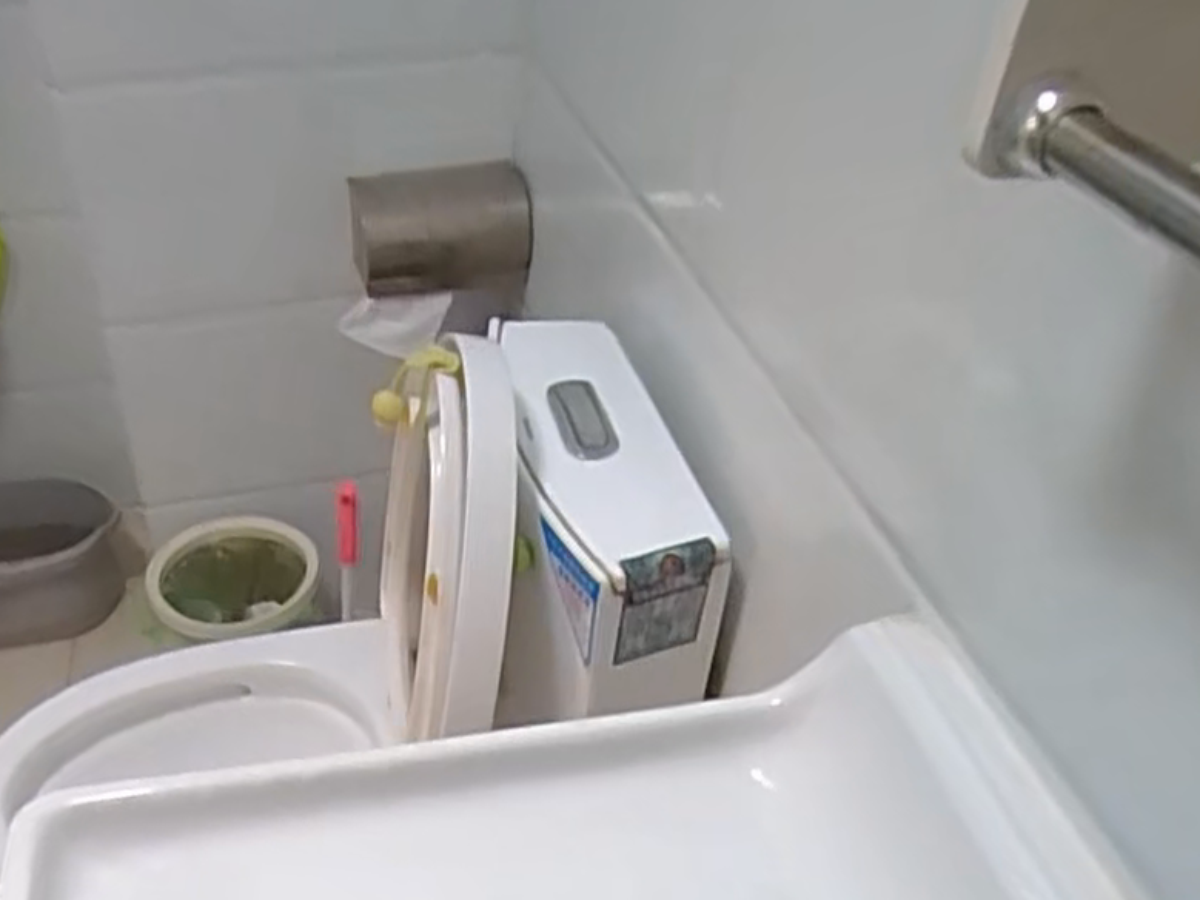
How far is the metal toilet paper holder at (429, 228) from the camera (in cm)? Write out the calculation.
Edge pixels: (351, 228), (534, 228)
True size ≈ 22.9 cm
Size in the image = 534 - 351 = 183 px
Focal length ≈ 1110 px
Distance from the camera = focal length * true size / size in the image = 1110 * 22.9 / 183 = 138.9 cm
